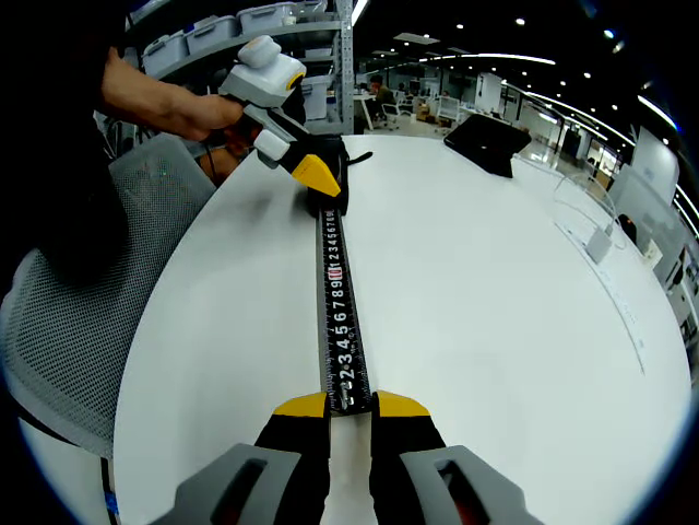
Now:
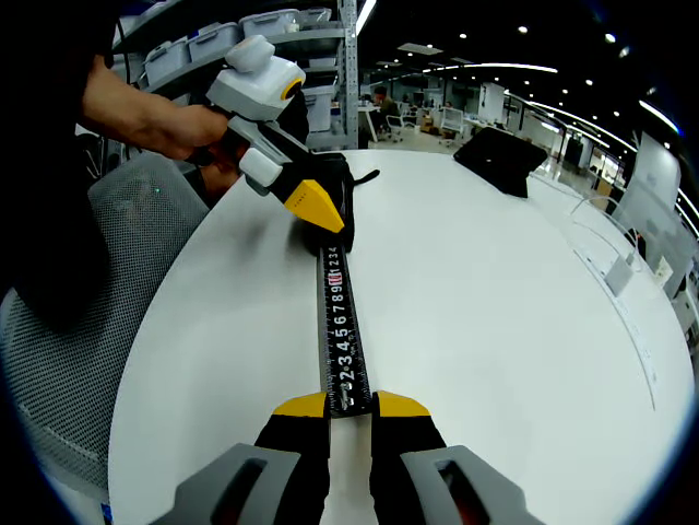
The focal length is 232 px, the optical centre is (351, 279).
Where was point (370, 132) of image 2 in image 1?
[366, 120]
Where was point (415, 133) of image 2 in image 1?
[411, 122]
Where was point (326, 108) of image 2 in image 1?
[322, 97]
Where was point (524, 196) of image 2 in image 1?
[509, 176]
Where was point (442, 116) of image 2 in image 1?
[439, 105]
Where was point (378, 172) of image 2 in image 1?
[371, 153]
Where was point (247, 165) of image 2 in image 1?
[260, 143]
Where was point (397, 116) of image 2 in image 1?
[392, 104]
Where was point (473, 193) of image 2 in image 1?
[459, 172]
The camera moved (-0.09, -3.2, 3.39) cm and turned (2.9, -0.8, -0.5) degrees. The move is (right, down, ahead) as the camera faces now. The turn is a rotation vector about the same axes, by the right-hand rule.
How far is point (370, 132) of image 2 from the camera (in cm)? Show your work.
Same point in image 1: (366, 120)
Lens distortion: too large to triangulate
Depth ≈ 315.2 cm
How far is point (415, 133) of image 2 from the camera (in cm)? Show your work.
Same point in image 1: (411, 122)
Lens distortion: too large to triangulate
Depth ≈ 388.2 cm
